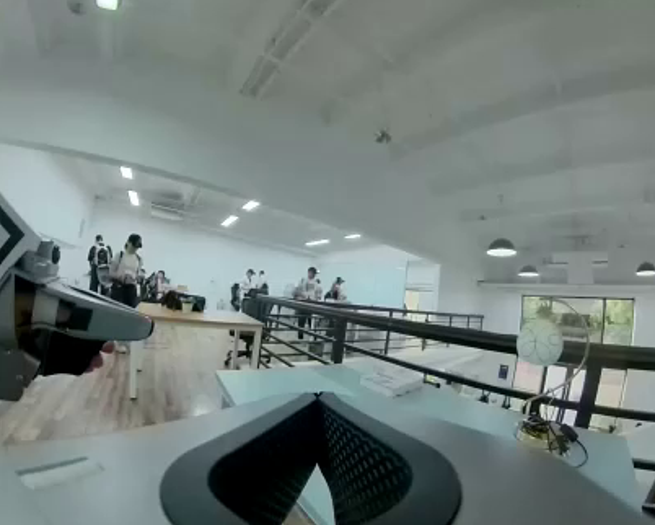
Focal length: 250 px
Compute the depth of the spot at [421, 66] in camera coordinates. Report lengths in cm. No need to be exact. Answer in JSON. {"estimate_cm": 216}
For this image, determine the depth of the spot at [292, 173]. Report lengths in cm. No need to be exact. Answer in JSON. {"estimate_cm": 309}
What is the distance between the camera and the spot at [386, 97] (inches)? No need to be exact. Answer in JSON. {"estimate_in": 104}
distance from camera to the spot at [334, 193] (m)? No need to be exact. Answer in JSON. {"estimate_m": 3.46}
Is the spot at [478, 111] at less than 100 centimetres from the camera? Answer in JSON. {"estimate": false}
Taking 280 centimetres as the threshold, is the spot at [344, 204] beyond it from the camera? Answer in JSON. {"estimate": true}
